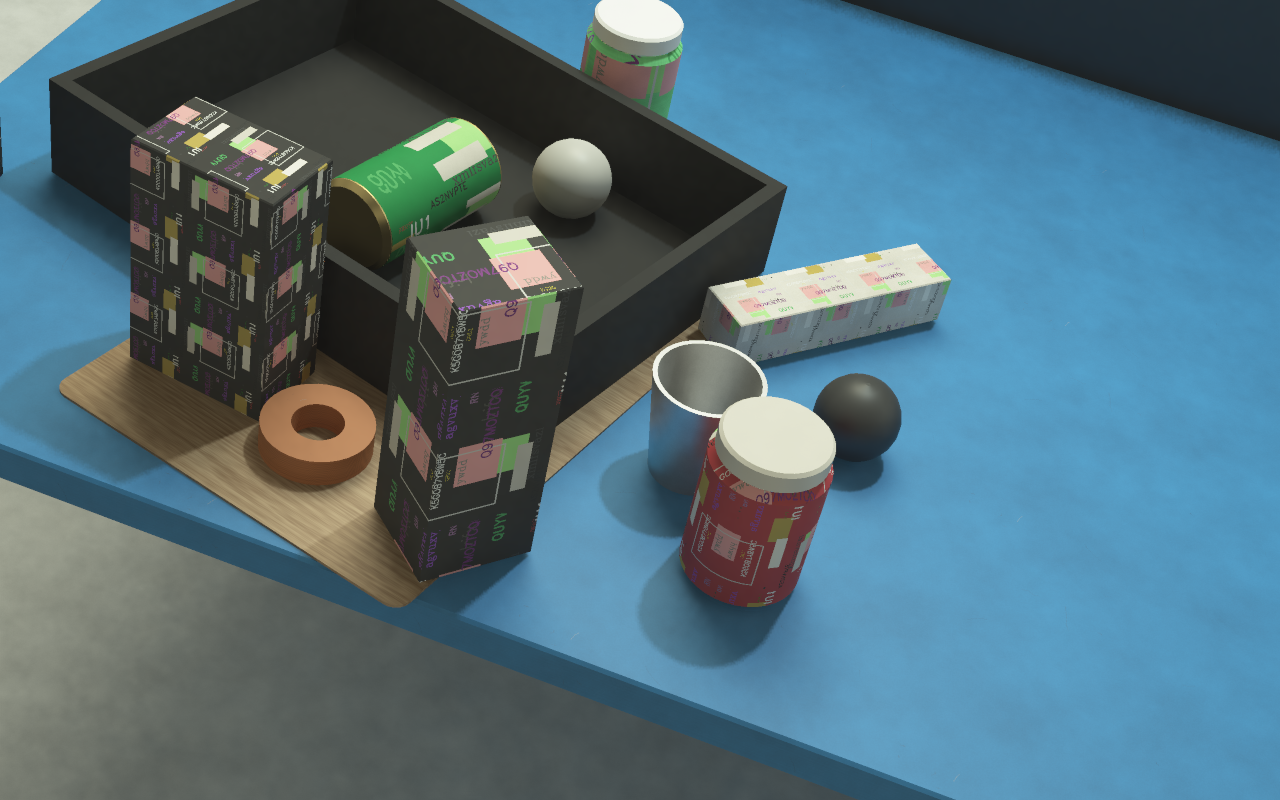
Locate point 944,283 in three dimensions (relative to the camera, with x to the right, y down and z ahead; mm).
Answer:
(213, -82, 1325)

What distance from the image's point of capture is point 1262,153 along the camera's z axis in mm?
1617

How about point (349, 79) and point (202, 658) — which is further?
point (202, 658)

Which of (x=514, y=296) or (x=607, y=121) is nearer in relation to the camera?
(x=514, y=296)

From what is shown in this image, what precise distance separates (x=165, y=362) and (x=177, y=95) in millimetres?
274

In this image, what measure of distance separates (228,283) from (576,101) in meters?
0.373

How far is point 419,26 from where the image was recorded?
4.712ft

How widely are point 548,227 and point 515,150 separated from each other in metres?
0.095

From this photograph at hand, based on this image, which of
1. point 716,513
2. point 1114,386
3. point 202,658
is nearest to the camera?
point 716,513

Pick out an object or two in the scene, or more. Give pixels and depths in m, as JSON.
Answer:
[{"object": "jar", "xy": [757, 501], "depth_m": 1.045}]

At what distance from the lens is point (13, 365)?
115.0 cm

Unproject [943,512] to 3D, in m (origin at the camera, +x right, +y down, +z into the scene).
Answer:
(0.193, 0.071, 1.201)

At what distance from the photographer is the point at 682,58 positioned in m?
1.563

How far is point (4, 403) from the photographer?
1.124m

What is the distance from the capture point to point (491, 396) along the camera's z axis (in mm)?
998

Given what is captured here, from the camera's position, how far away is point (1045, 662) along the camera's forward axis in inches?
44.01

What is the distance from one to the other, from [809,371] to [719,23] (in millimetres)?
453

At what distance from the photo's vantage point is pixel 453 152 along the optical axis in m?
1.283
